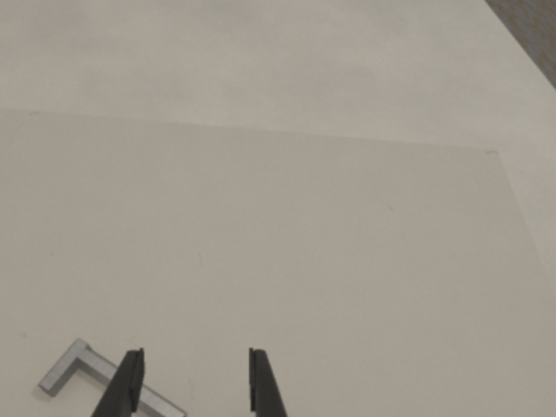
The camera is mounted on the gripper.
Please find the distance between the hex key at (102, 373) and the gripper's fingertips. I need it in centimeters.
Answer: About 4.6 centimeters
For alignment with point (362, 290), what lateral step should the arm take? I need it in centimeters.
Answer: 6.3 centimeters right
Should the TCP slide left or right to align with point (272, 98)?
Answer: Right
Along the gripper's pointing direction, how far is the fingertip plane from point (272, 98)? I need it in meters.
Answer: About 0.162 meters
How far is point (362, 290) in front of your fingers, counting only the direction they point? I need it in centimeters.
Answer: About 6.3 centimeters
